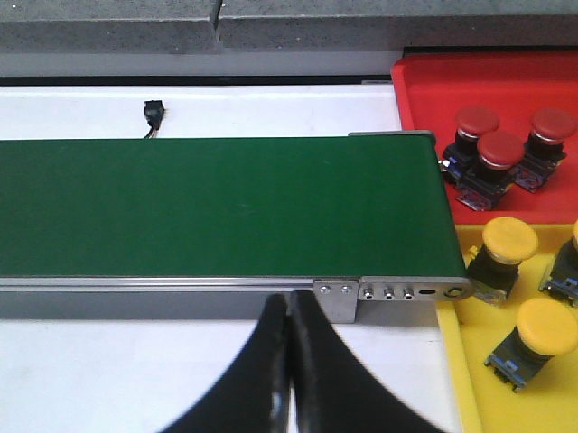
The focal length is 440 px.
Do you think point (171, 75) or point (153, 260) is closer to the camera? Answer: point (153, 260)
what is distance of point (565, 192) to the camera
I need it in cm. Answer: approximately 44 cm
In this picture, how far from the camera is point (138, 365) in cm? Answer: approximately 36 cm
What's the depth to point (475, 390) in cm? Answer: approximately 33 cm
What's the range from the camera to point (252, 199) in cm? Answer: approximately 37 cm
So how far is point (171, 75) from point (156, 219) in cm? Answer: approximately 29 cm
